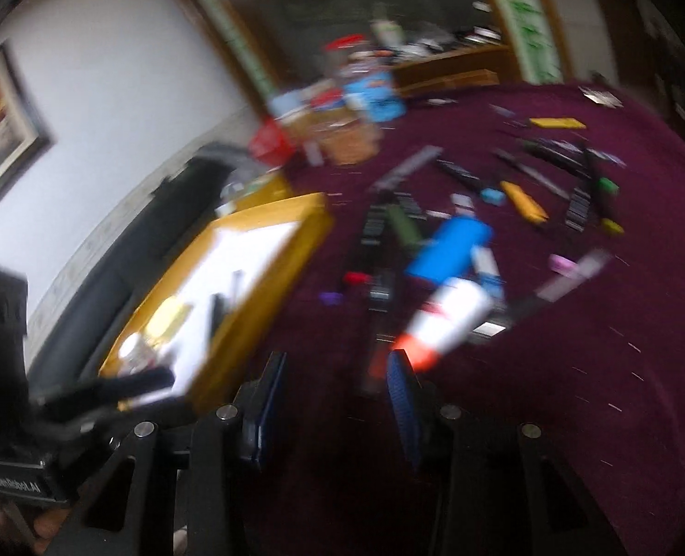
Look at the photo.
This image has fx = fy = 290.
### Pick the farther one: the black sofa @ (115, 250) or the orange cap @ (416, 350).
black sofa

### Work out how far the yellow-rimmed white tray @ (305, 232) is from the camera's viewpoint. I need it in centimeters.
30.5

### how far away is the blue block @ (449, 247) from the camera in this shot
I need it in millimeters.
208

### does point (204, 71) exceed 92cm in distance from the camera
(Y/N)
Y.

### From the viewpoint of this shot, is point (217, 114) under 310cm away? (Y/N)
Y.

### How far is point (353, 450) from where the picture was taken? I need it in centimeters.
14.7

